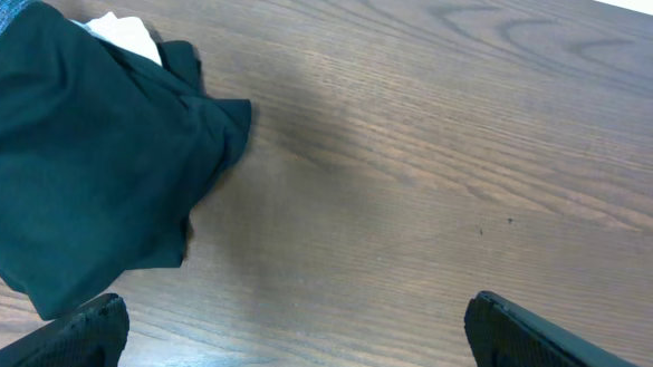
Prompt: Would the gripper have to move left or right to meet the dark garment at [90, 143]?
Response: Left.

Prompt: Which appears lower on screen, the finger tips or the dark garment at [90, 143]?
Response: The finger tips.

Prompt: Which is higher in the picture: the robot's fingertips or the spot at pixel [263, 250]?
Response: The spot at pixel [263, 250].

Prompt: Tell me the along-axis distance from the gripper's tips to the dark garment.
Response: 16.2 cm.

